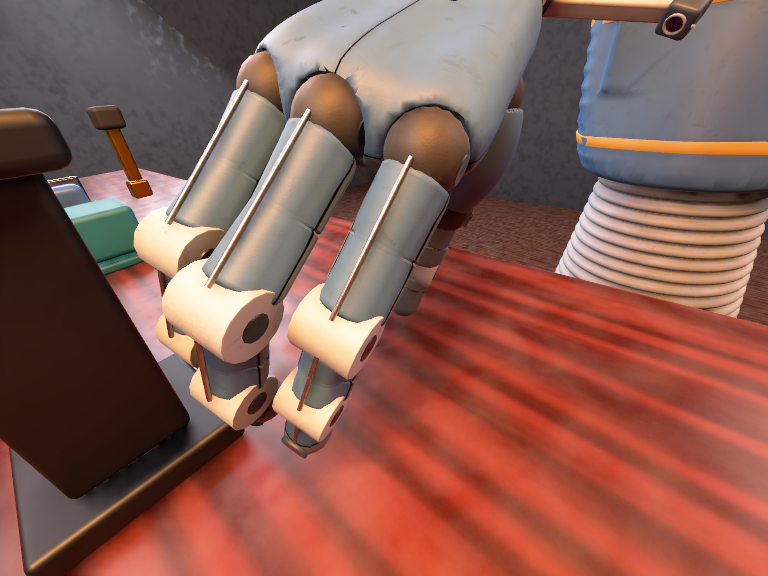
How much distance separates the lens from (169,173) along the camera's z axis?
238.7cm

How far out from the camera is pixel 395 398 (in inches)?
8.73

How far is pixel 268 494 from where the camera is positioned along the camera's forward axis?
17.4 cm

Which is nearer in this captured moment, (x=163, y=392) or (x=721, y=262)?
(x=163, y=392)

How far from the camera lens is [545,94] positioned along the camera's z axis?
242.5cm

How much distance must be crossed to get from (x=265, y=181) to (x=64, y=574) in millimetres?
207

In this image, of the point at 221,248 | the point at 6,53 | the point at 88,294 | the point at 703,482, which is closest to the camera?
the point at 221,248

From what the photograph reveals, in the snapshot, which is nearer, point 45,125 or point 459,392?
point 45,125

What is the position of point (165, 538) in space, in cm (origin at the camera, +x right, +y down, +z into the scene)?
(-10.8, 12.4, 16.0)

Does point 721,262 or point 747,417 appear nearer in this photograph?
point 747,417

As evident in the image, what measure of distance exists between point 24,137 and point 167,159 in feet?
9.272

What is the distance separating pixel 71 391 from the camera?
14.6 cm

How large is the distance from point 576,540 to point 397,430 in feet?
0.326

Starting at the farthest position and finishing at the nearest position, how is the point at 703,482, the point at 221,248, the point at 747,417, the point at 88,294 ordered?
1. the point at 747,417
2. the point at 703,482
3. the point at 88,294
4. the point at 221,248

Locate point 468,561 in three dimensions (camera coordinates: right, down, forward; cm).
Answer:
(3.8, 12.2, 14.3)

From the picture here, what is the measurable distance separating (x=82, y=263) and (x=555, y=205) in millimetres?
3102

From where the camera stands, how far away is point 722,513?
151 millimetres

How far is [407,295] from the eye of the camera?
0.264 meters

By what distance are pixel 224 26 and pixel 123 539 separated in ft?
10.485

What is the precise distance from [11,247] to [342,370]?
0.132m

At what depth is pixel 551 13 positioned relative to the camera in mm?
207

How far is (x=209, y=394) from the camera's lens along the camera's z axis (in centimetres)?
12.6

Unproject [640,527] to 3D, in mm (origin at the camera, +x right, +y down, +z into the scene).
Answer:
(119, 111, 149)
